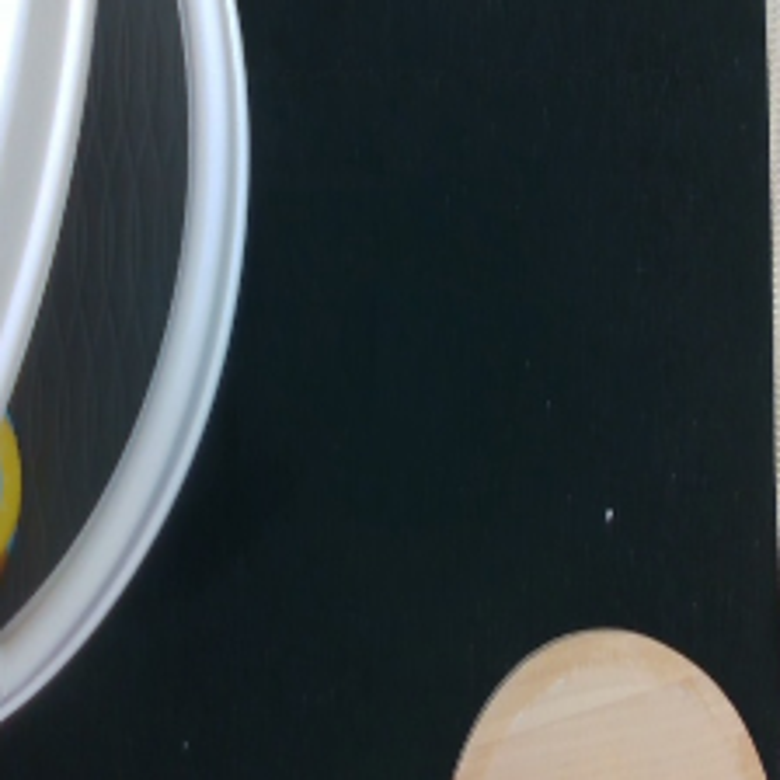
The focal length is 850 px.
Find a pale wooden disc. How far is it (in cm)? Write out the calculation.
Pixel: (611, 715)
Edge pixels: (485, 705), (732, 705)
Apparent size = 732 − 485 = 247 px
Real size ≈ 9.2 cm
Distance = focal length × real size / apparent size = 850 × 9.2 / 247 = 31.7 cm
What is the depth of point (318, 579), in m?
0.33
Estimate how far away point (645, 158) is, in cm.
33.3
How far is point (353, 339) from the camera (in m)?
0.33
